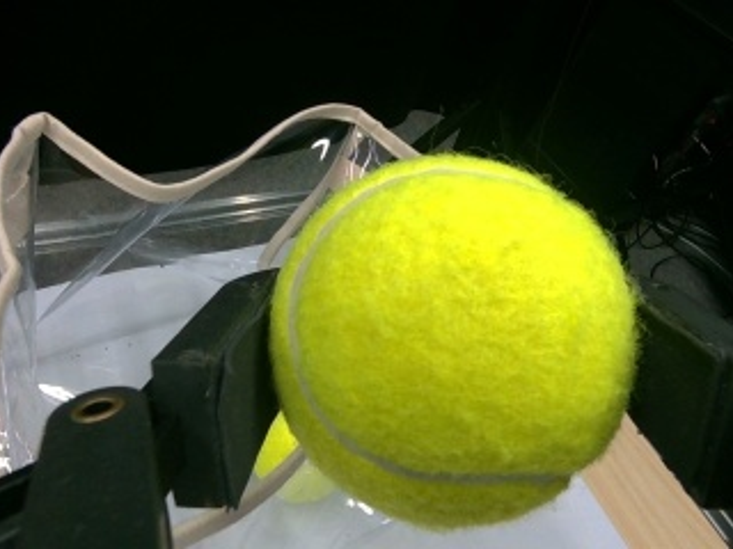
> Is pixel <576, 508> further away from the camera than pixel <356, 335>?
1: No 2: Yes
2
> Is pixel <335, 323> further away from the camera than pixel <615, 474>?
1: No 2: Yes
1
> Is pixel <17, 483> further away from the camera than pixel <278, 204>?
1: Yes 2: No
2
